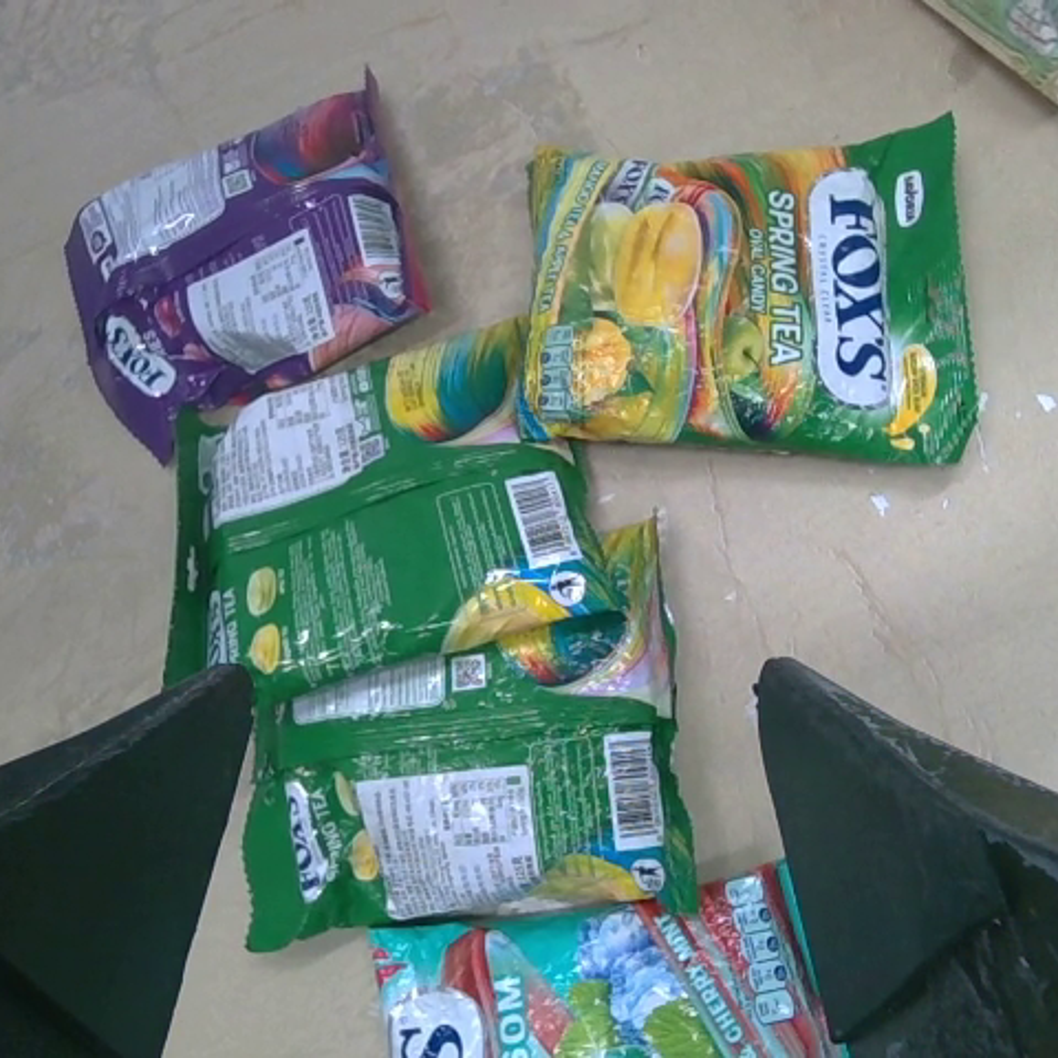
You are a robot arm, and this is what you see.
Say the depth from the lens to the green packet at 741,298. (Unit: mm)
306 millimetres
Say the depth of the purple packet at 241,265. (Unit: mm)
352 millimetres
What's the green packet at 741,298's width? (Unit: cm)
15.7 centimetres
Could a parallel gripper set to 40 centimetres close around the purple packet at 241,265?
yes
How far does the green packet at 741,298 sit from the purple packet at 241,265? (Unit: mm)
203 millimetres
